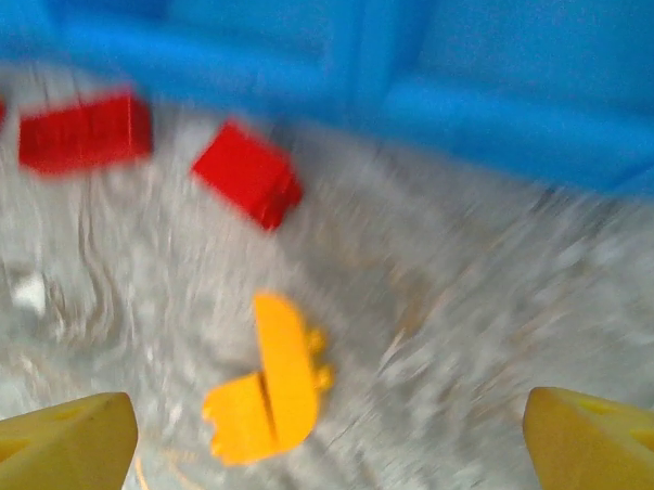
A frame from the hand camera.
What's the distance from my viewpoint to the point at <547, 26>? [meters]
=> Approx. 0.220m.
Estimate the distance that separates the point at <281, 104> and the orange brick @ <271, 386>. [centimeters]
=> Approx. 12.1cm.
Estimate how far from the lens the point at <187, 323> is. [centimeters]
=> Approx. 21.0cm.
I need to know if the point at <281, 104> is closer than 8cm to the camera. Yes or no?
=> No.
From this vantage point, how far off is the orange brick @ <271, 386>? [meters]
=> Approx. 0.169m.
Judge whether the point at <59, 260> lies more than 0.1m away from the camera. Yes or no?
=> Yes.
